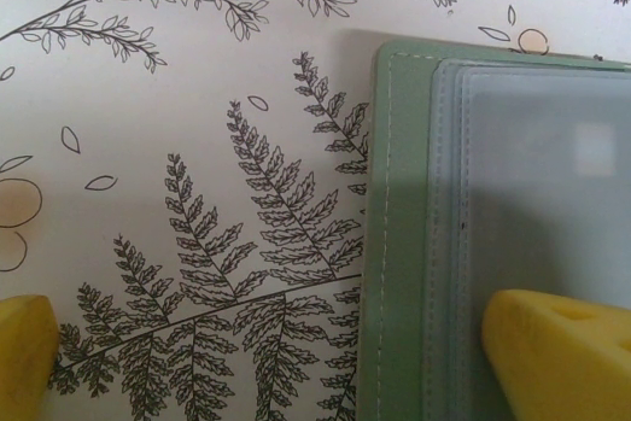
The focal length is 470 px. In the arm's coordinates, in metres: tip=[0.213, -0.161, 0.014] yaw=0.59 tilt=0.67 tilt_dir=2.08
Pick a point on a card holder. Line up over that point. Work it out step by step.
Card holder: at (402, 251)
Going straight down, the gripper lands at: (286, 310)
Offset right in the image ≈ 0.023 m
Offset up in the image ≈ 0.012 m
Image right, in the arm's axes = (cos(yaw), sin(yaw)) = (cos(0.59), sin(0.59)) = (0.831, 0.556)
Image up, in the arm's axes = (-sin(yaw), cos(yaw)) = (-0.556, 0.831)
Move = offset right × image right + offset up × image up = 0.023 × (0.831, 0.556) + 0.012 × (-0.556, 0.831) = (0.012, 0.023) m
Target = tip + move = (0.213, -0.161) + (0.012, 0.023) = (0.225, -0.138) m
Length of the move = √(0.012² + 0.023²) = 0.026 m
Lined up to begin with (within 0.02 m)? 0.026 ≥ 0.02, so no
